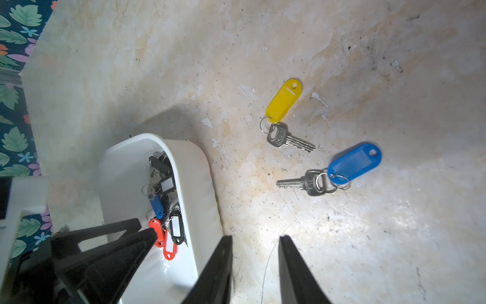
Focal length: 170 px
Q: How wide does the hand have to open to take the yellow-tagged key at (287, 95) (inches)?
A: 0.8 inches
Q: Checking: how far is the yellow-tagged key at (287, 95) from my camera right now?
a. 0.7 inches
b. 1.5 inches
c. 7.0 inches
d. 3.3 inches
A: c. 7.0 inches
